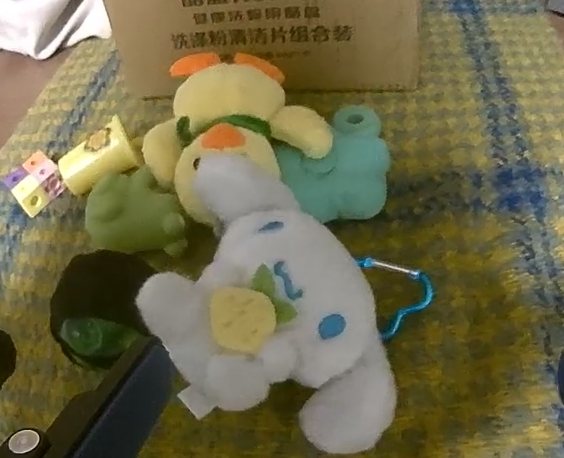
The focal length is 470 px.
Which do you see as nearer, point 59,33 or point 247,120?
point 247,120

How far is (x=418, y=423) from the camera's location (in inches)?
7.46

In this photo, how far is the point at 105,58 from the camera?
0.451 metres

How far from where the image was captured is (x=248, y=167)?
221 millimetres

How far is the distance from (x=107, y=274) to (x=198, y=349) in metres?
0.062

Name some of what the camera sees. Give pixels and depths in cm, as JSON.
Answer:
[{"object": "yellow-blue woven mat", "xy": [508, 216], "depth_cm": 24.9}, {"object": "black pouch", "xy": [95, 293], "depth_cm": 19.7}, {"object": "yellow plush duck", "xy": [227, 134], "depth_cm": 23.9}, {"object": "teal toy", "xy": [348, 172], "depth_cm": 26.0}, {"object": "blue carabiner", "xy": [417, 298], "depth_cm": 22.8}, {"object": "white plush toy", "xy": [280, 293], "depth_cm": 18.0}]

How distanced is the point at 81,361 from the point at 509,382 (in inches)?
7.76

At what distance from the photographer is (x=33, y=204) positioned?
313mm

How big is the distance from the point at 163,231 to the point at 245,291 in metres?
0.092

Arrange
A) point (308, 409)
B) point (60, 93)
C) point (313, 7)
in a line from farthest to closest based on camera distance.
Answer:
1. point (60, 93)
2. point (313, 7)
3. point (308, 409)

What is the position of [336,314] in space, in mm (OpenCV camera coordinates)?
(21, 34, 182)

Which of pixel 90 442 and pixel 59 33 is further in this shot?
pixel 59 33

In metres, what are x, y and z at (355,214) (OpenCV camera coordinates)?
(0.040, -0.008, 0.256)

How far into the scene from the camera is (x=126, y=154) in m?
0.303

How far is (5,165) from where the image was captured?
0.363 meters

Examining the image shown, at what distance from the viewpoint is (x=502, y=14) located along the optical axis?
402mm

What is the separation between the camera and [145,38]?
0.326 m

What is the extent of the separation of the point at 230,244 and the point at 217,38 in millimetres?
189
